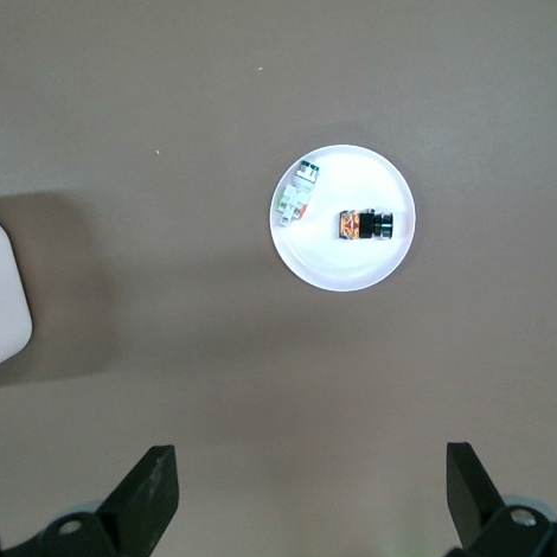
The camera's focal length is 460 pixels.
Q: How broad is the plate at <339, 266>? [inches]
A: That'd be about 7.3 in.
